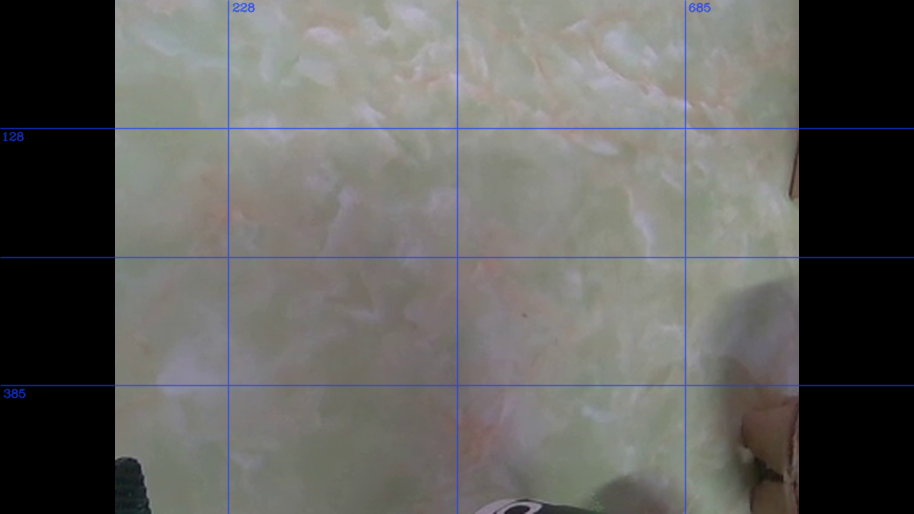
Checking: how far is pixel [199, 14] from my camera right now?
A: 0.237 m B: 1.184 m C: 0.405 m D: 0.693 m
A: 0.237 m
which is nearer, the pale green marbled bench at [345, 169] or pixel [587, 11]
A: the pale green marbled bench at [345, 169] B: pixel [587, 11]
A: the pale green marbled bench at [345, 169]
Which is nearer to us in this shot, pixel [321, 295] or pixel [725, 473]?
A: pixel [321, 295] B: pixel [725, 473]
A: pixel [321, 295]
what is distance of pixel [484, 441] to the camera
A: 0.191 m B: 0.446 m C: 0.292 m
C: 0.292 m
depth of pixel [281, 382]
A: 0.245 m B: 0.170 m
A: 0.245 m
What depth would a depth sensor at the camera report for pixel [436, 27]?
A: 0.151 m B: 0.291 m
B: 0.291 m
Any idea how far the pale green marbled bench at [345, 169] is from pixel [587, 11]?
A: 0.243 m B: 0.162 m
B: 0.162 m
